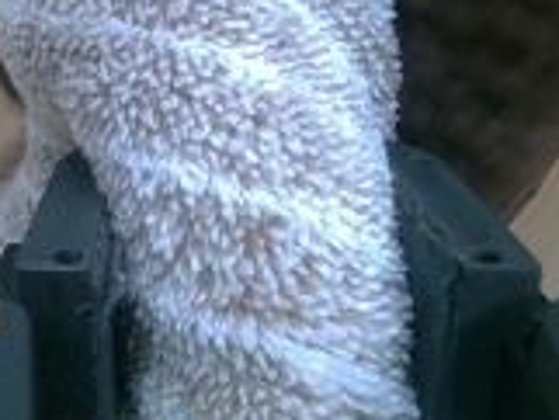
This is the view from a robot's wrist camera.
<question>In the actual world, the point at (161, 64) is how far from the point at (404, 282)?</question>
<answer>Somewhere around 37 millimeters.</answer>
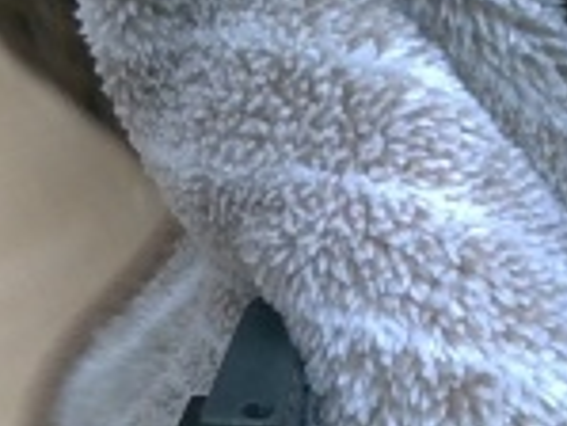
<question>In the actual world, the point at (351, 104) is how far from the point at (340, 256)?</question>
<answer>Somewhere around 17 millimeters.</answer>
